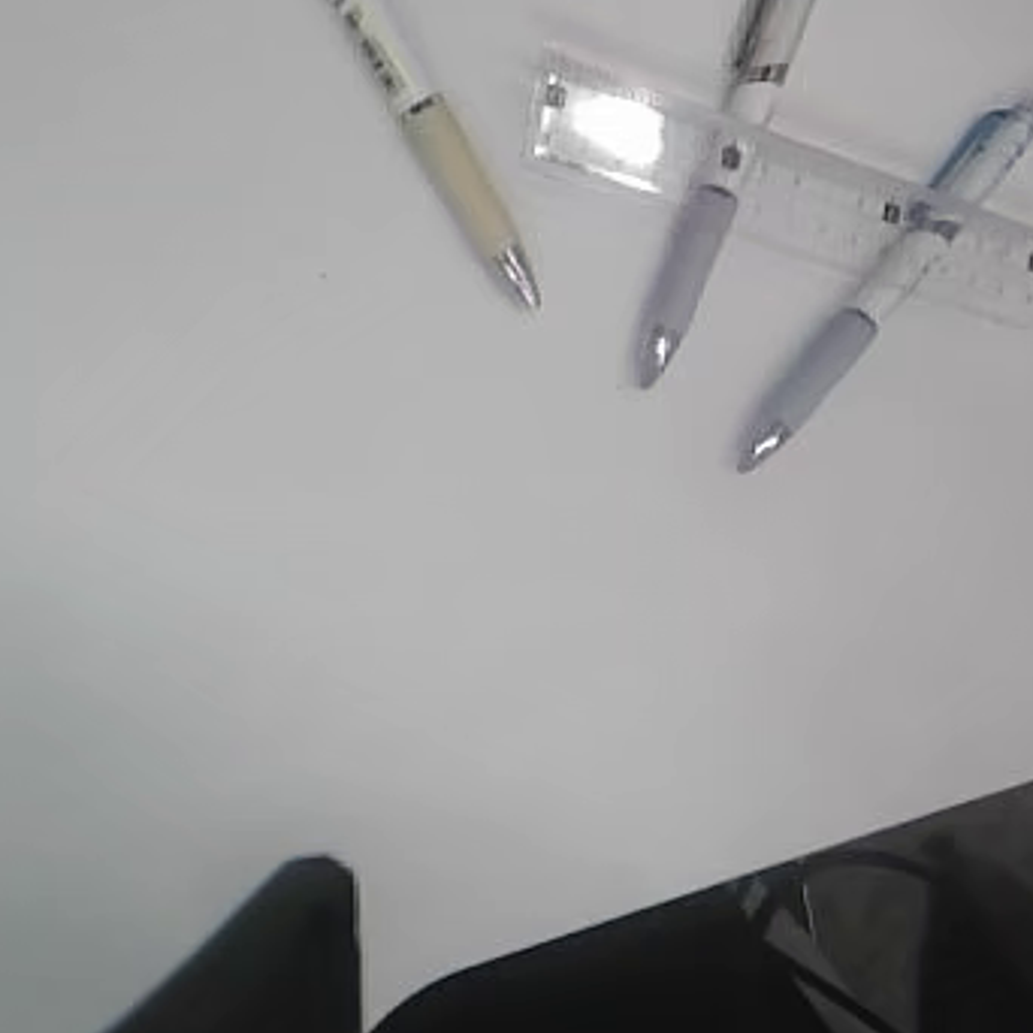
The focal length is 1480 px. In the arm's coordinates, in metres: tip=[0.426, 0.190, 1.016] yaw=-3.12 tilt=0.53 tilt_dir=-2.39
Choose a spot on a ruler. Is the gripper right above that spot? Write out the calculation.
Ruler: pixel (611, 134)
Going straight down, the gripper lands at: (212, 677)
Gap right in the image ≈ 0.101 m
Gap up in the image ≈ 0.139 m
Image right, in the arm's axes = (cos(yaw), sin(yaw)) = (cos(-3.12), sin(-3.12)) = (-1.000, -0.022)
Image up, in the arm's axes = (-sin(yaw), cos(yaw)) = (0.022, -1.000)
Move = gap right * image right + gap up * image up = 0.101 * (-1.000, -0.022) + 0.139 * (0.022, -1.000) = (-0.098, -0.141) m
Goal = tip + move = (0.426, 0.190) + (-0.098, -0.141) = (0.328, 0.049) m
Distance to move = sqrt((-0.098)^2 + (-0.141)^2) = 0.172 m
Lined up (within 0.02 m)? 0.172 >= 0.02, so no
